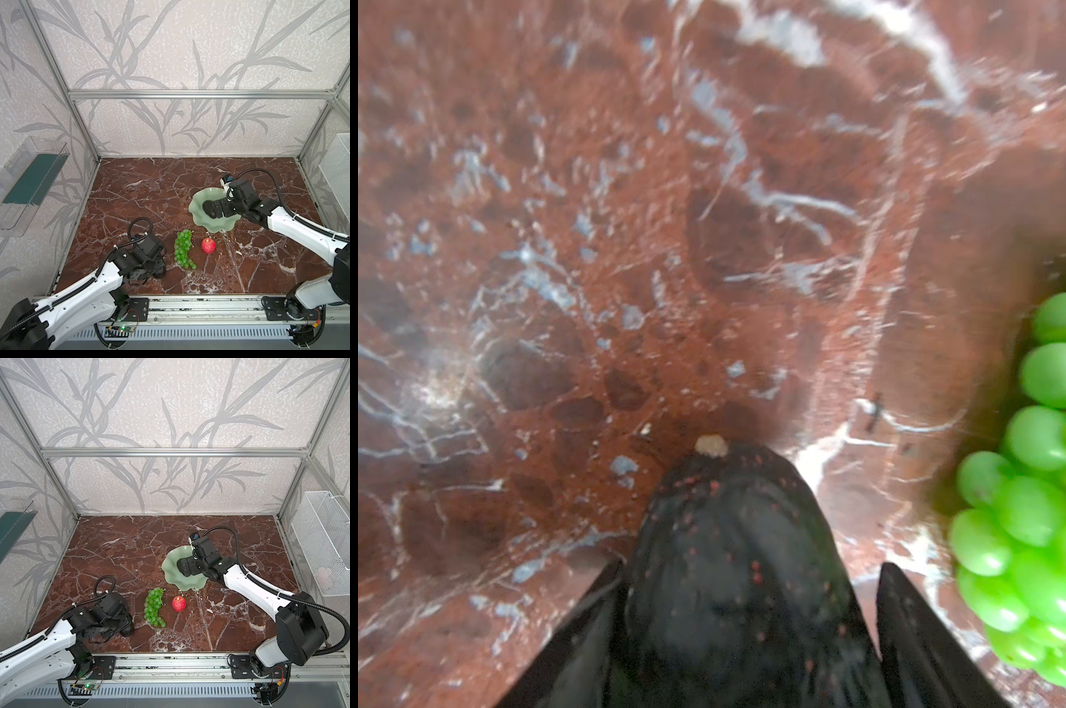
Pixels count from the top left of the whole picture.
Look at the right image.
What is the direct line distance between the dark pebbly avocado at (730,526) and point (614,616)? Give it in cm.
2.7 cm
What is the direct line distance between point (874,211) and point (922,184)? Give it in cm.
1.7 cm
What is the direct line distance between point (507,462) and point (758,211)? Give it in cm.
8.5 cm
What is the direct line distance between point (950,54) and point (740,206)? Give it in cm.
7.1 cm
